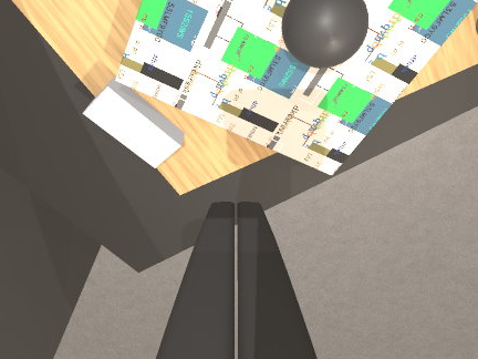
Q1. How far ahead of the fingertips, along the approach axis, is the spot at (281, 136)?
A1. 19.3 cm.

Q2. Along the gripper's axis, how far is the block at pixel (134, 123) ahead of the jaws?
A2. 20.0 cm.

Q3. my fingertips and the ball: how far apart?
A3. 15.2 cm.

Q4. The block at pixel (134, 123) right of the gripper?
A4. No.

Q5. In the photo, does the spot at (281, 136) appear to the left of the hand?
A5. No.

Q6. How should I move, left or right, to get my gripper in line with the spot at (126, 248)?
A6. Left.

